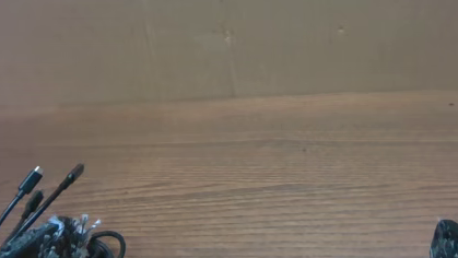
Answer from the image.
Relative to the gripper, is the coil at 94,248 on the left?
Yes.
Would moving the gripper 17 inches in its pointing direction leave it still before the coil at 94,248?
No.
